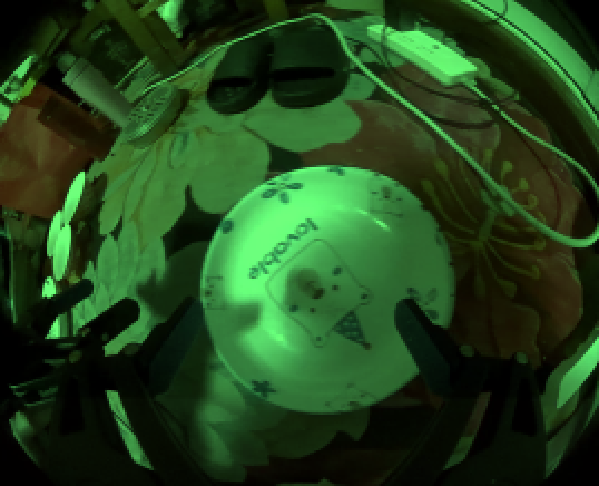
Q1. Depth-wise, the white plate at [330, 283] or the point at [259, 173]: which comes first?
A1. Looks like the white plate at [330, 283].

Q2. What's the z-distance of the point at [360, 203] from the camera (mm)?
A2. It's 170 millimeters away.

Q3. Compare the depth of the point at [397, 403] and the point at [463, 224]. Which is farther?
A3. The point at [463, 224] is further.

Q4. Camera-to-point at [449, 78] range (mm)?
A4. About 196 millimeters.

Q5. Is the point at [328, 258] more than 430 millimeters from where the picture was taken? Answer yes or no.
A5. No

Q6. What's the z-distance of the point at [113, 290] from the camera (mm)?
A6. The camera is 258 millimeters from the point at [113, 290].

